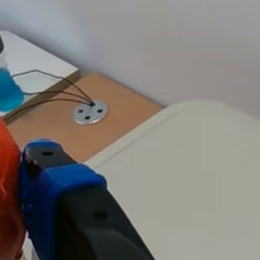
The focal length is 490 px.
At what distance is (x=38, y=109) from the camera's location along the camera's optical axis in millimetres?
1052

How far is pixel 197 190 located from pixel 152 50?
1.460ft

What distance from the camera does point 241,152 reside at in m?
0.559

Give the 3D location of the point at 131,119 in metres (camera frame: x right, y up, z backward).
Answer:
(0.000, 0.019, -0.970)

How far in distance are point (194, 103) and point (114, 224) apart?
551 mm

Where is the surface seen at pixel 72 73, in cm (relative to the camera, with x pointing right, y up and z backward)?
(-13.4, 12.8, -112.0)

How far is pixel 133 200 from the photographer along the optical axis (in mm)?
529

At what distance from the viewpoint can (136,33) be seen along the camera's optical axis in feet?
3.048

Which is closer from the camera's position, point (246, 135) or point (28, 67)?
point (246, 135)

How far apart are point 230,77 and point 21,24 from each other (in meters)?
0.697

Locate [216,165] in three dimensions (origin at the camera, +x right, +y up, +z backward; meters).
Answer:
(0.093, -0.039, -0.551)

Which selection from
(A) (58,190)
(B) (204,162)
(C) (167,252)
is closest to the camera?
(A) (58,190)

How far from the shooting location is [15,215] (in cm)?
10.9

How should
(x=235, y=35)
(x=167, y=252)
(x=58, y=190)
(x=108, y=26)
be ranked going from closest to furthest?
(x=58, y=190)
(x=167, y=252)
(x=235, y=35)
(x=108, y=26)

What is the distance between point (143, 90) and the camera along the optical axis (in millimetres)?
1015

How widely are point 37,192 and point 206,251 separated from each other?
388 millimetres

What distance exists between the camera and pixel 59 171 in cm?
10.7

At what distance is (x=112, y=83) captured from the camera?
3.528 ft

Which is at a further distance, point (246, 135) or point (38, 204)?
point (246, 135)

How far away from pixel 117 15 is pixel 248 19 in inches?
12.11

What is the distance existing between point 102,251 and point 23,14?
4.114 feet

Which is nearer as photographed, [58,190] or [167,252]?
[58,190]

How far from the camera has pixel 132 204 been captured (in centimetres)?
52.6
